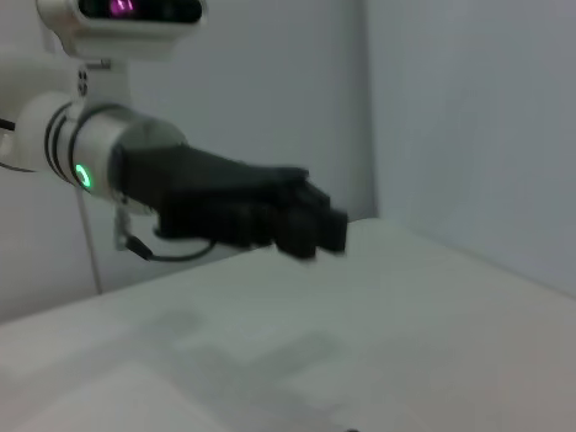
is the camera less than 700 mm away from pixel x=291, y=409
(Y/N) Y
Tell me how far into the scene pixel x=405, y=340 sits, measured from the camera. Roughly 670 mm from the viewpoint.
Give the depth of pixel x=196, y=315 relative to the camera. About 748 mm.
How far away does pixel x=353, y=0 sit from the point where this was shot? Roughly 972 mm.
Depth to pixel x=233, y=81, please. I'd say 923 mm.
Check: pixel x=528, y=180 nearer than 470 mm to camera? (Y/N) N
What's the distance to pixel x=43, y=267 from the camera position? Maybe 873 mm.
